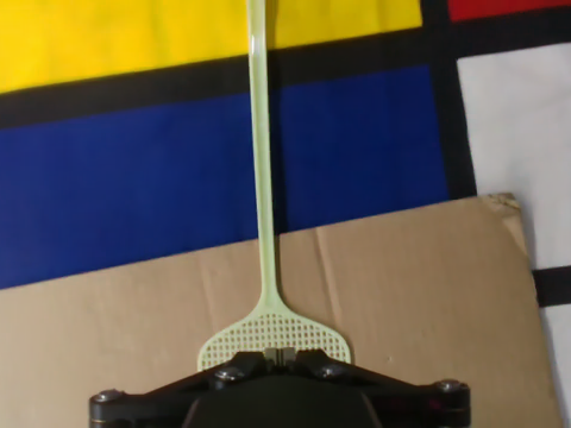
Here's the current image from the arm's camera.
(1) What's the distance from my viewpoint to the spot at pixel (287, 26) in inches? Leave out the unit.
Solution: 14.9
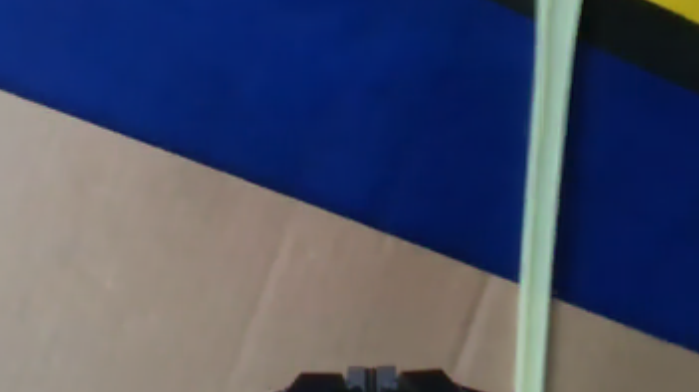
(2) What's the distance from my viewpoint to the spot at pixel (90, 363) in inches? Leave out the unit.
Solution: 14.5
